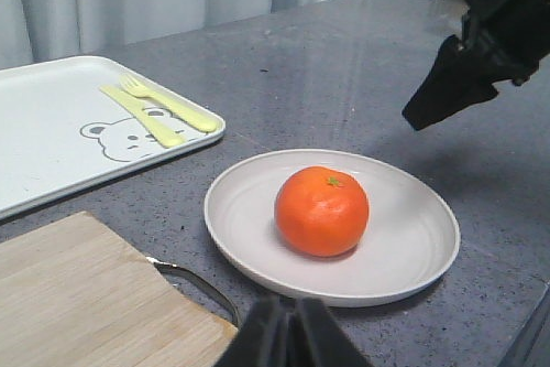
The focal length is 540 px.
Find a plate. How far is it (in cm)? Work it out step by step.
Location: (409, 245)
Edges: (204, 200), (456, 254)
Size in pixels = √((456 − 204)² + (254 − 200)²) = 258 px
Actual size ≈ 19.3 cm
Distance from the camera = focal length × actual size / size in pixels = 540 × 19.3 / 258 = 40.4 cm
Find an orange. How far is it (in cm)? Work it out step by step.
Location: (321, 206)
Edges: (277, 198), (365, 225)
Size in pixels = √((365 − 277)² + (225 − 198)²) = 92 px
Actual size ≈ 6.9 cm
Distance from the camera = focal length × actual size / size in pixels = 540 × 6.9 / 92 = 40.5 cm
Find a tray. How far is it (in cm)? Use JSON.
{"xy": [30, 135], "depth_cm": 52.8}
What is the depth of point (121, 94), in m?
0.62
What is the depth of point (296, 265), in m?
0.41
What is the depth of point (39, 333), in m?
0.31
